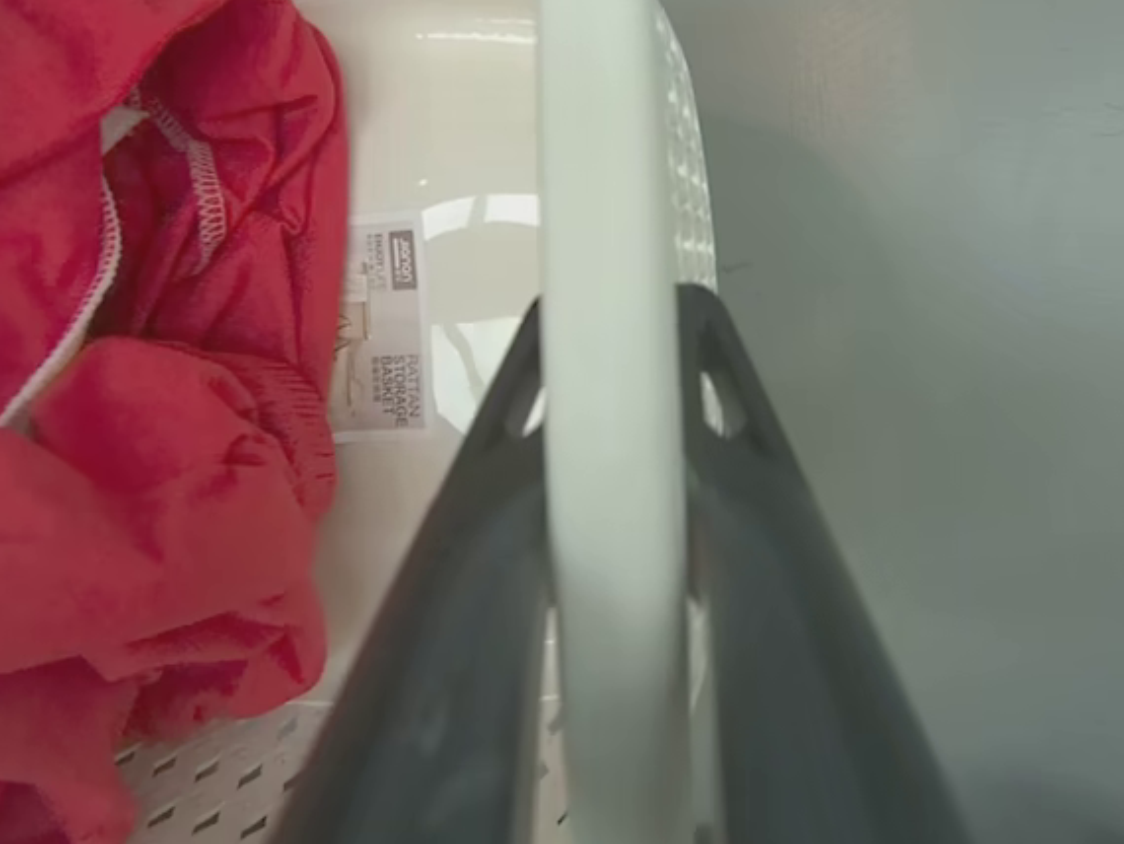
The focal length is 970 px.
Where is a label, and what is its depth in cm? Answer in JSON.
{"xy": [377, 353], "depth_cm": 22.2}
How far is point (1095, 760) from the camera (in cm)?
21.7
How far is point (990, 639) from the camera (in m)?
0.223
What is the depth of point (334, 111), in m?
0.219
